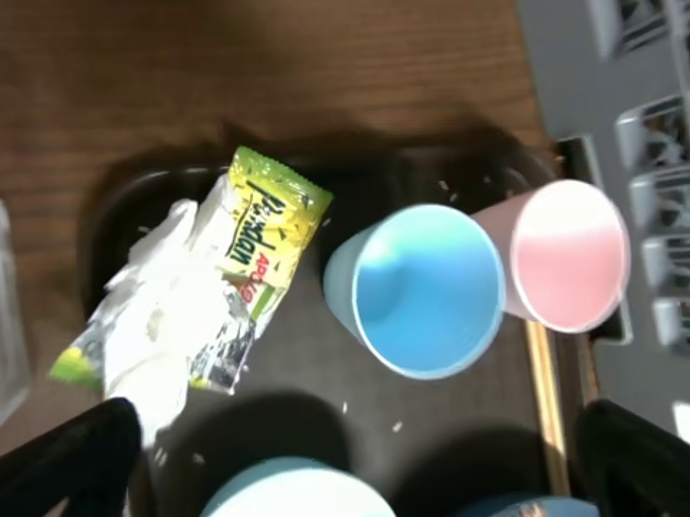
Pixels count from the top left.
Input: So how far away from us is the light-blue cup near (413, 277) in this picture?
1: 1.321 meters 2: 0.127 meters 3: 0.277 meters 4: 0.605 meters
Output: 3: 0.277 meters
Input: How much approach distance remains between the fingertips and the pinkish-white cup near (554, 227)?
1: 0.480 meters 2: 0.295 meters 3: 0.111 meters 4: 0.181 meters
Output: 4: 0.181 meters
Input: Which direction, left or right, aligns the end effector with the light-blue cup near (413, 277)?
1: left 2: right
Output: 2: right
Input: If I wanted my jaws lined up with the pinkish-white cup near (554, 227), how far would I slide sideways?
1: left by 0.112 meters 2: right by 0.112 meters
Output: 2: right by 0.112 meters
